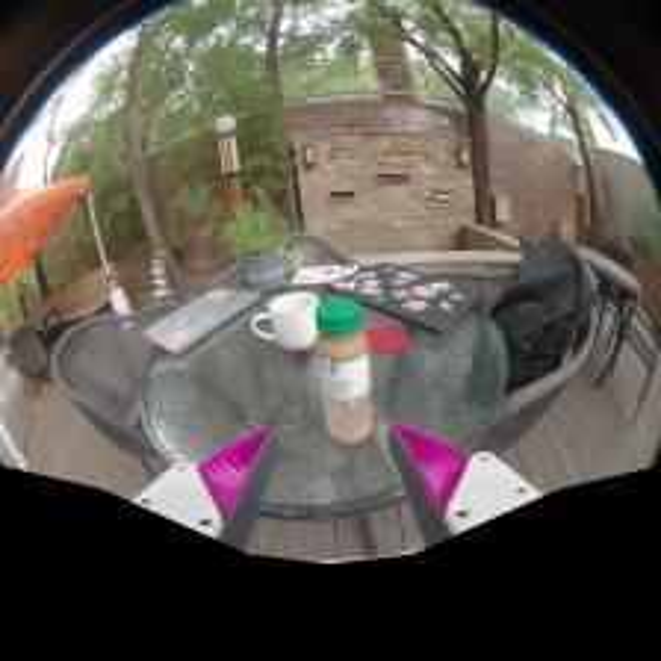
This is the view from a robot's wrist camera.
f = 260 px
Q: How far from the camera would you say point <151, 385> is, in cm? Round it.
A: 42 centimeters
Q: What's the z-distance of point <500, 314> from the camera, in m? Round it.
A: 0.61 meters
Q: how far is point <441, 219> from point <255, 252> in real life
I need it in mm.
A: 3347 millimeters
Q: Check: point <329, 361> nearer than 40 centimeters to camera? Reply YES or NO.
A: YES
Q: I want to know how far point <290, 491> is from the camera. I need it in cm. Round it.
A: 24 centimeters
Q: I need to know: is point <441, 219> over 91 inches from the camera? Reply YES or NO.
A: YES
